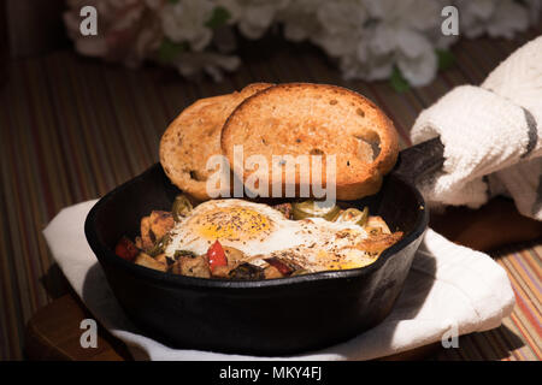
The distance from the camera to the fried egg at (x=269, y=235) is 64 cm.
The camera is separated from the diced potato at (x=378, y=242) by 62 cm.
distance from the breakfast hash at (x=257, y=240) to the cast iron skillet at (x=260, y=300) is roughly 6 cm
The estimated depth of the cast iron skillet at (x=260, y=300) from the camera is 58 cm.
